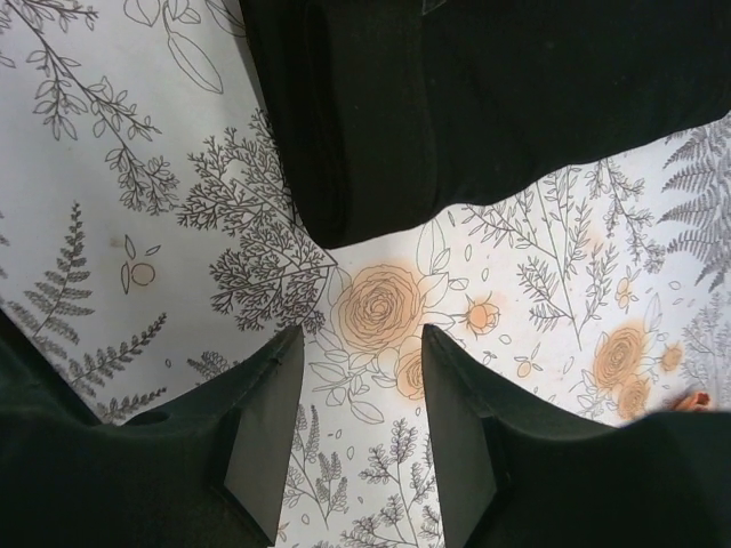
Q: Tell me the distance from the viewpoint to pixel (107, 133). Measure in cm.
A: 13.1 centimetres
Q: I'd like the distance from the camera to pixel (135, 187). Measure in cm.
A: 13.8 centimetres
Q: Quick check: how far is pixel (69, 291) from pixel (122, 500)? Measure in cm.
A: 11.4 centimetres
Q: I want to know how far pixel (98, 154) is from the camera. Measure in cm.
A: 13.1 centimetres
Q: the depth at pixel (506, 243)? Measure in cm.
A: 20.7 centimetres
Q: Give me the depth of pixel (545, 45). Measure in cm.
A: 16.5 centimetres
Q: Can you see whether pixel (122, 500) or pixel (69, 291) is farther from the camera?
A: pixel (69, 291)
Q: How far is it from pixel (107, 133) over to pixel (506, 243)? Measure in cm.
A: 16.2 centimetres
